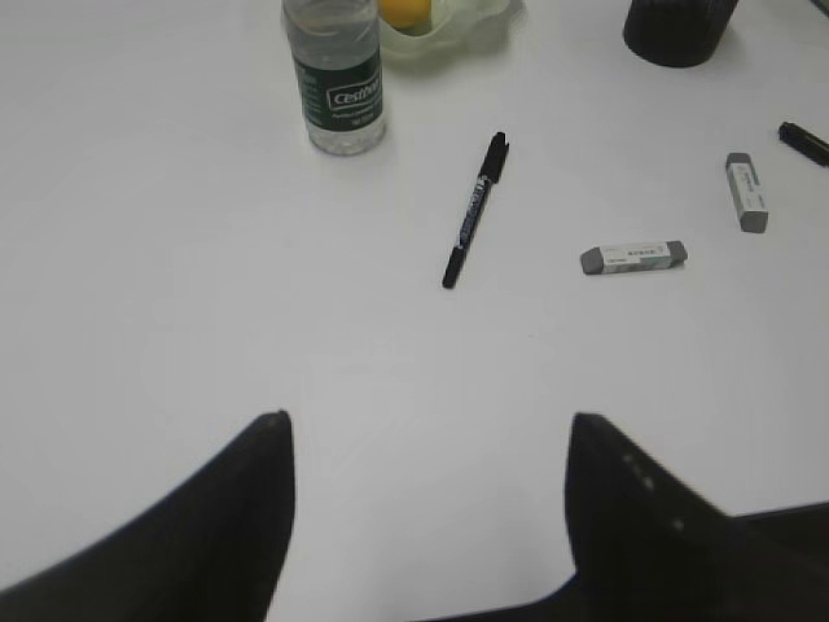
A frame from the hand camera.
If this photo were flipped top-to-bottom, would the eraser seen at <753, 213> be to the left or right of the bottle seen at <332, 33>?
right

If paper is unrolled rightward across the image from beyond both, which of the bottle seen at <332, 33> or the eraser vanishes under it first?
the bottle

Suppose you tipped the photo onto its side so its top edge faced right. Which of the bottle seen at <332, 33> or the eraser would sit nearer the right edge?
the bottle

